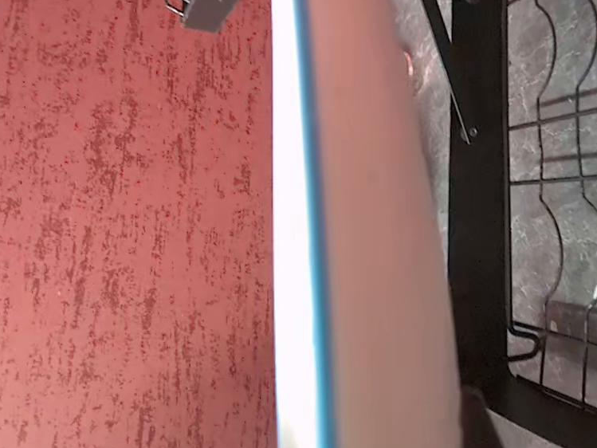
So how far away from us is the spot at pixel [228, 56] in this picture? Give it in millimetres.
Somewhere near 835 millimetres.
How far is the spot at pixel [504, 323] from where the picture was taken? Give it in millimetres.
It's about 365 millimetres away.
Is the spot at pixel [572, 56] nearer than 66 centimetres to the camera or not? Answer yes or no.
yes
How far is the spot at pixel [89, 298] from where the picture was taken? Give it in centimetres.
That's 77.3 centimetres.
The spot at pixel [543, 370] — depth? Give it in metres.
0.349 metres.
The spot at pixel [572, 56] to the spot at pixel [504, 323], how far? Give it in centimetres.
Straight line: 17.4 centimetres.
